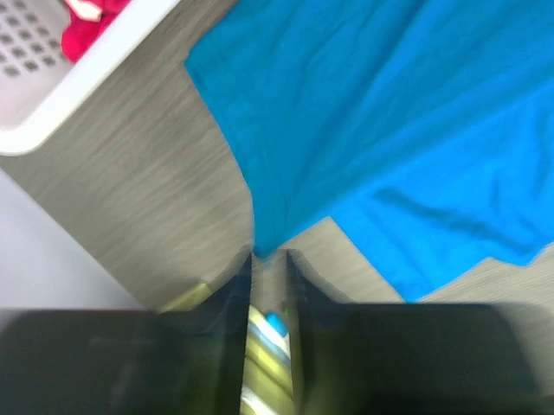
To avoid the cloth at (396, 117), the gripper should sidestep left.
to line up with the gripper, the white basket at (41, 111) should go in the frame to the right.
